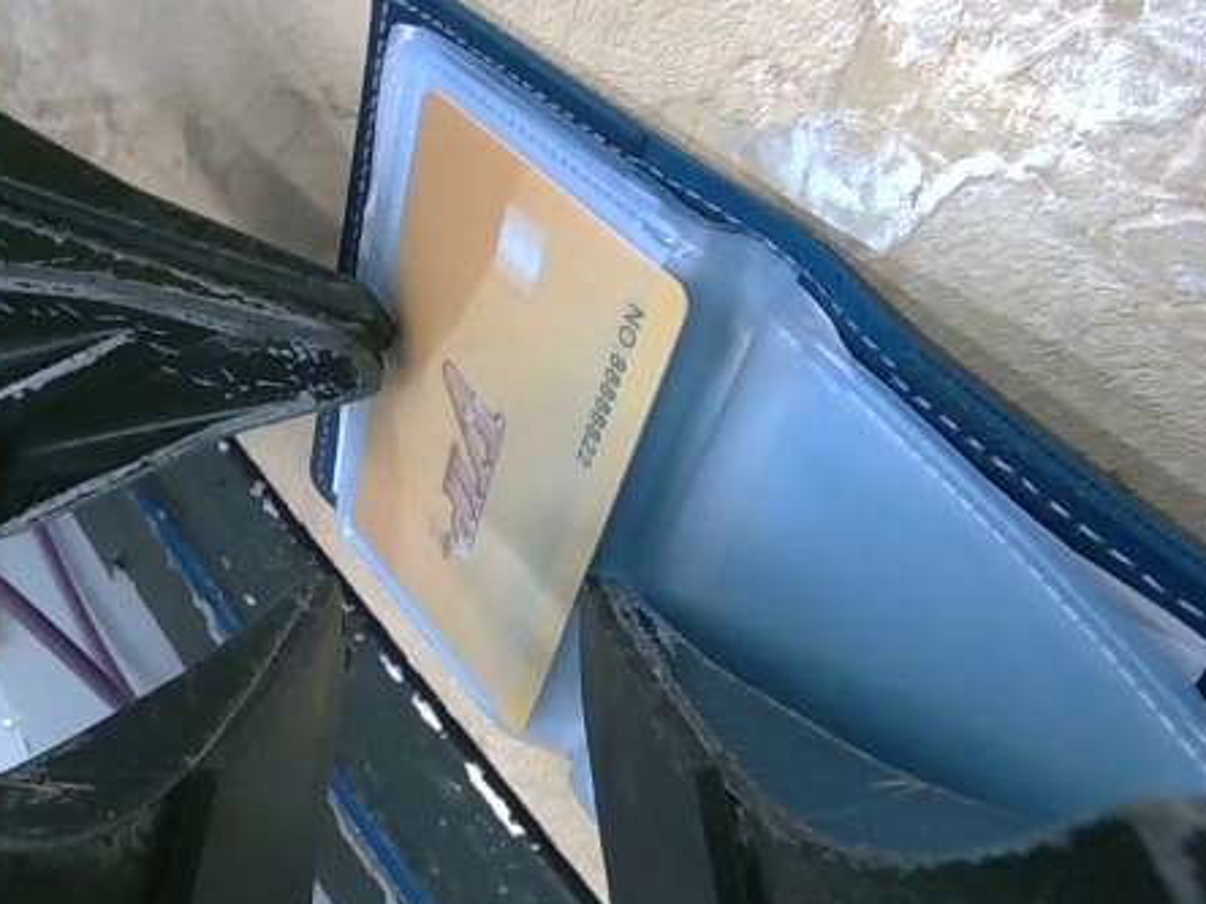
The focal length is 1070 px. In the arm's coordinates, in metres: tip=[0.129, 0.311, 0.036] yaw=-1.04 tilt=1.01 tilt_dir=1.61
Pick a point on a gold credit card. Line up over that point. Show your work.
Gold credit card: pixel (536, 321)
Where the gripper would land: (531, 570)
Error right in the image: about 0.000 m
Error up in the image: about 0.038 m
Image right, in the arm's axes = (cos(yaw), sin(yaw)) = (cos(-1.04), sin(-1.04)) = (0.506, -0.862)
Image up, in the arm's axes = (-sin(yaw), cos(yaw)) = (0.862, 0.506)
Move = error right * image right + error up * image up = 0.000 * (0.506, -0.862) + 0.038 * (0.862, 0.506) = (0.033, 0.019) m
Goal = tip + move = (0.129, 0.311) + (0.033, 0.019) = (0.162, 0.330) m
Length of the move = sqrt(0.033^2 + 0.019^2) = 0.038 m
Lined up before the move (within 0.02 m)? 0.038 >= 0.02, so no
